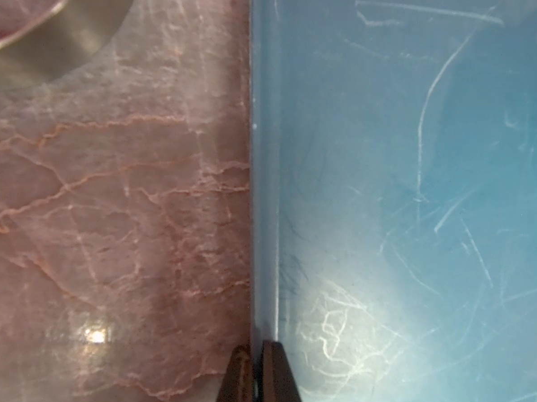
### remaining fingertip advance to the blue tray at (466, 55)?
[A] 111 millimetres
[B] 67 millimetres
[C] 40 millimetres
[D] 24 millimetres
C

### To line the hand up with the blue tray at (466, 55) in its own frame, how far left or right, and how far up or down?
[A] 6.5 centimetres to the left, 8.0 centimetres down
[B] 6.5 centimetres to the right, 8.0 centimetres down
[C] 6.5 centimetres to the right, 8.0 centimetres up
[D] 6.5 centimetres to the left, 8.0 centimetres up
C

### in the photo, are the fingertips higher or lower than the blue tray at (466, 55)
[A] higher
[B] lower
B

